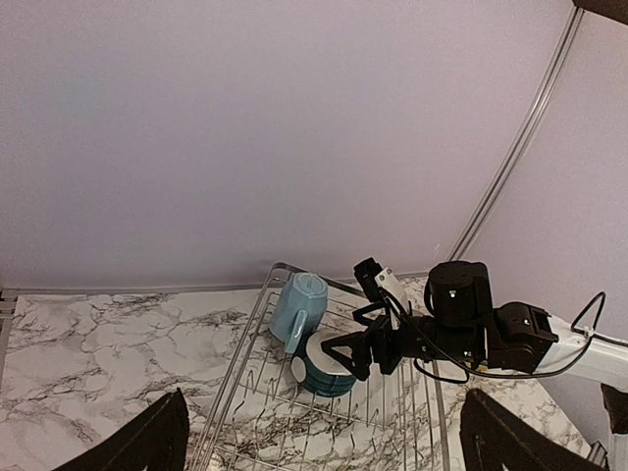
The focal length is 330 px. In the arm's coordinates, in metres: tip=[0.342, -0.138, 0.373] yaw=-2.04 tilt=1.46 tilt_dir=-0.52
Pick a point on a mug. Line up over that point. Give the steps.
Mug: pixel (301, 304)
Going straight down, the gripper lands: below the image
Gap right in the image ~ 0.056 m
Gap up in the image ~ 0.325 m
Image right, in the arm's axes = (cos(yaw), sin(yaw)) = (cos(-2.04), sin(-2.04)) = (-0.452, -0.892)
Image up, in the arm's axes = (-sin(yaw), cos(yaw)) = (0.892, -0.452)
Move = gap right * image right + gap up * image up = 0.056 * (-0.452, -0.892) + 0.325 * (0.892, -0.452) = (0.265, -0.197) m
Goal = tip + move = (0.342, -0.138) + (0.265, -0.197) = (0.607, -0.335) m
Distance to move = sqrt(0.265**2 + (-0.197)**2) = 0.330 m
Lined up before moving (within 0.02 m)? 0.330 >= 0.02, so no
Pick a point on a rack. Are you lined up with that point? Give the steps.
Rack: pixel (267, 424)
Going straight down, the gripper lands: below the image
Gap right in the image ~ 0.045 m
Gap up in the image ~ 0.177 m
Image right, in the arm's axes = (cos(yaw), sin(yaw)) = (cos(-2.04), sin(-2.04)) = (-0.452, -0.892)
Image up, in the arm's axes = (-sin(yaw), cos(yaw)) = (0.892, -0.452)
Move = gap right * image right + gap up * image up = 0.045 * (-0.452, -0.892) + 0.177 * (0.892, -0.452) = (0.138, -0.120) m
Goal = tip + move = (0.342, -0.138) + (0.138, -0.120) = (0.480, -0.258) m
Distance to move = sqrt(0.138**2 + (-0.120)**2) = 0.183 m
Lined up (within 0.02 m)? 0.183 >= 0.02, so no
